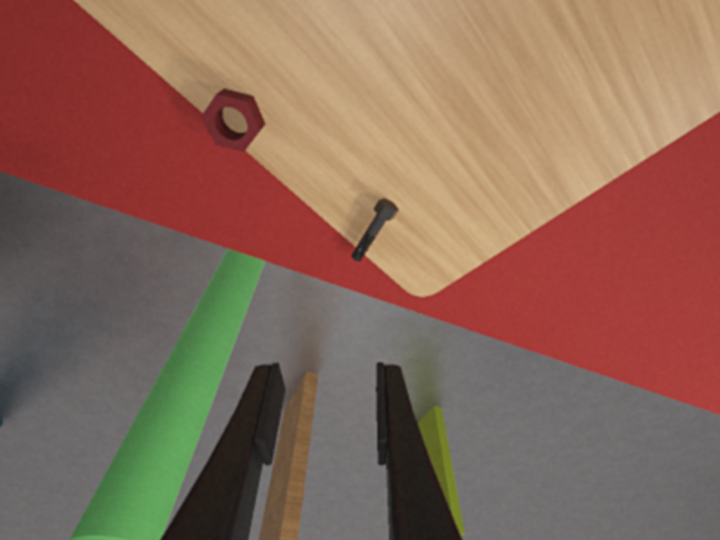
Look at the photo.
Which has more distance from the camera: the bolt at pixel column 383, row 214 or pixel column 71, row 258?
The farther one is pixel column 71, row 258.
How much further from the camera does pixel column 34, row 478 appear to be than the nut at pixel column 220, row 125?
Depth difference is 181.7 centimetres.
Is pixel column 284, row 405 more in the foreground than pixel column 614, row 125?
no
